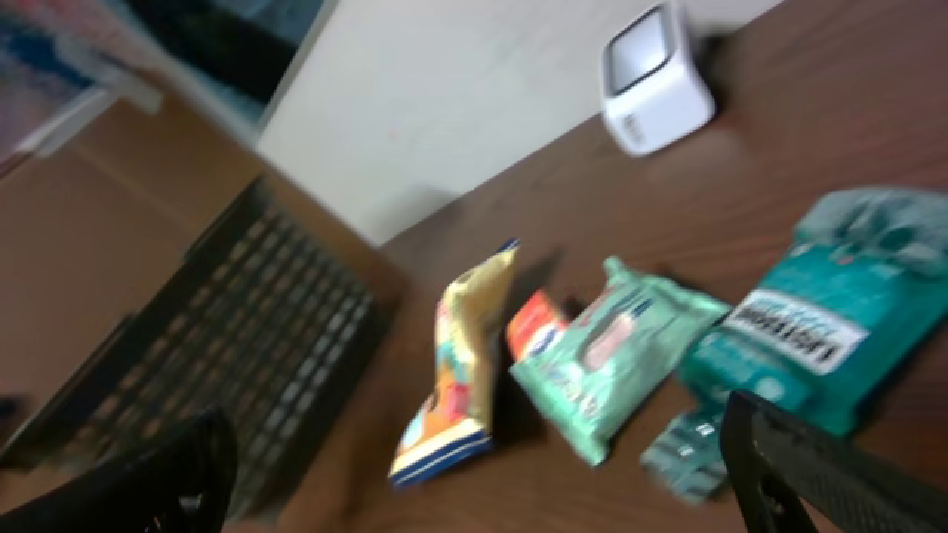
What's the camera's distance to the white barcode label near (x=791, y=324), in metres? Approximately 0.218 metres.
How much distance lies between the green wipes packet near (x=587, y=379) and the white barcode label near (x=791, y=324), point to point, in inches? Approximately 4.5 inches.
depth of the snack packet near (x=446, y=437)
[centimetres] Approximately 33.7 centimetres.
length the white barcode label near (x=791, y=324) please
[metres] Approximately 0.053 metres.
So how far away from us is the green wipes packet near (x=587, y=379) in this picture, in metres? Approximately 0.291 metres.
